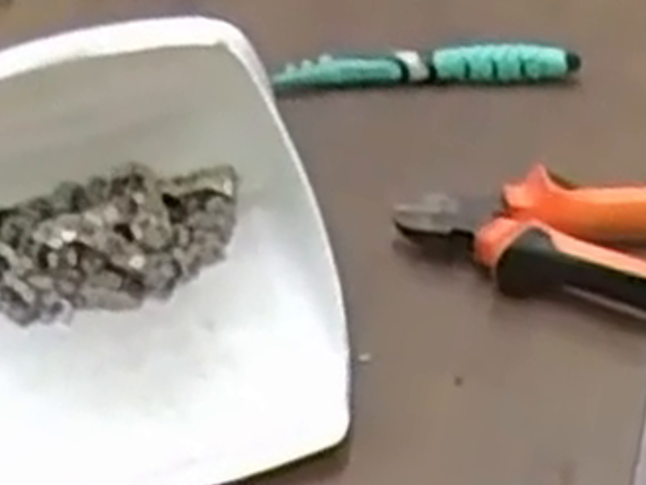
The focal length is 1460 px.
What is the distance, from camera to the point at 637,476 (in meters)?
0.47

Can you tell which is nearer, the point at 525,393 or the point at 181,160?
the point at 525,393

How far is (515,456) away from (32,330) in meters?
0.19

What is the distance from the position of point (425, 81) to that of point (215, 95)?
4.03 inches

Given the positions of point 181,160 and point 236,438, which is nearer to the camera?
point 236,438

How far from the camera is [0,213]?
0.59m

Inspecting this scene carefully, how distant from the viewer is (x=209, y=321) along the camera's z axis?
0.54 metres

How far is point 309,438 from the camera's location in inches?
19.17

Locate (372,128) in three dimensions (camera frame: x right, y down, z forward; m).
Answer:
(0.022, -0.051, 0.650)

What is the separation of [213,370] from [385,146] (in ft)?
0.57

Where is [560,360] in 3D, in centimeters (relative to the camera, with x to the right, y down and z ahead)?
(8.5, 4.2, 51.9)

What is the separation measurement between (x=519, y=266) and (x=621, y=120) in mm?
126

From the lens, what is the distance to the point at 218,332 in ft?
1.75

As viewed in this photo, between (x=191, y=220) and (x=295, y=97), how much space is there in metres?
0.10

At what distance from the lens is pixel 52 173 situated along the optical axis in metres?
0.59

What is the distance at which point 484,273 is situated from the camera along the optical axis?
0.54 meters

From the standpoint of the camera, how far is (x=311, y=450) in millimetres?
484

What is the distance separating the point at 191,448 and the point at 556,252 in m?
0.15

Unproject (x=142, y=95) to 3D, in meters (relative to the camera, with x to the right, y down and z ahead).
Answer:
(-0.072, -0.059, 0.590)

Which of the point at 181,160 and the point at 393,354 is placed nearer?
the point at 393,354

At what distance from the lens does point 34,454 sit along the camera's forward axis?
1.648ft
